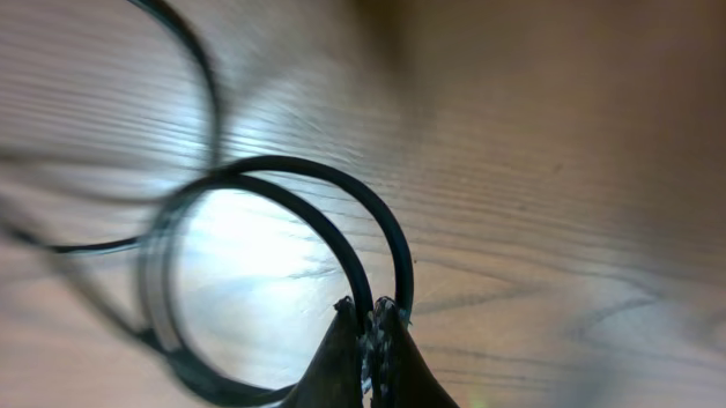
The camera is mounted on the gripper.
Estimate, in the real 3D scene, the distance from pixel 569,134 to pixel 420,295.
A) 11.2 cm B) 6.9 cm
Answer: A
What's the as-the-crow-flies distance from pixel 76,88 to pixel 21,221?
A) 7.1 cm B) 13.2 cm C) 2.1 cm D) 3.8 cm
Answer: A
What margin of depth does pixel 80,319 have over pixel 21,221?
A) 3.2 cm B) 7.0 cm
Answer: A
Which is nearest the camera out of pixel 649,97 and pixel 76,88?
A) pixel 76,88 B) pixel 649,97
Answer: A
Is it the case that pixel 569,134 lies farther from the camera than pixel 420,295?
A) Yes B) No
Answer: B
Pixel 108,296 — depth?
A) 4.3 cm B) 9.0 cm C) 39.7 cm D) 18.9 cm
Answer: D
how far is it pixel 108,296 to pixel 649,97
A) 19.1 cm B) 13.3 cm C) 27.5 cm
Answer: C
